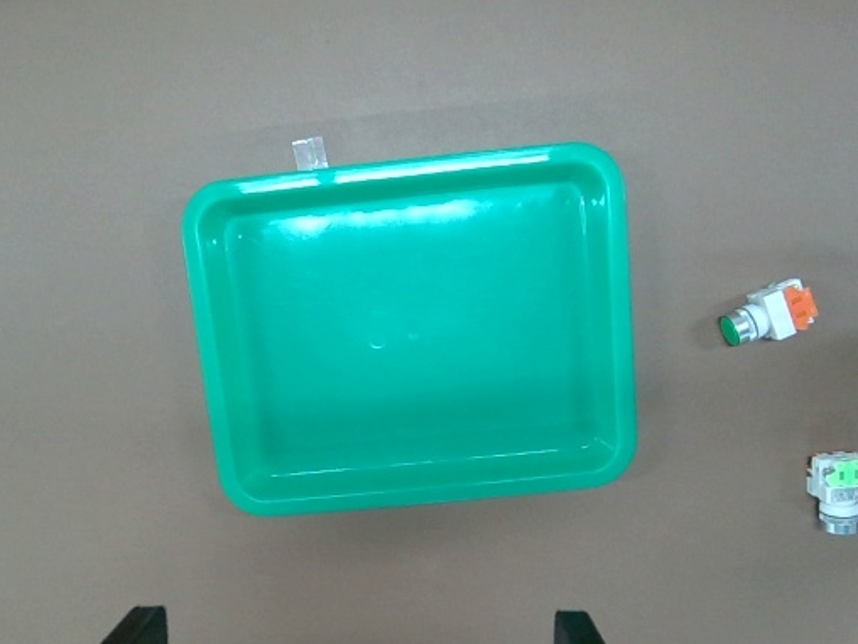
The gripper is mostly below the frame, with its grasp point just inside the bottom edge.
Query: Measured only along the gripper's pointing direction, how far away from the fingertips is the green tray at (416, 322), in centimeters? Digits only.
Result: 37.1
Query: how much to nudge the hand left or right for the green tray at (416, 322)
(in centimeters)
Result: right 2.0
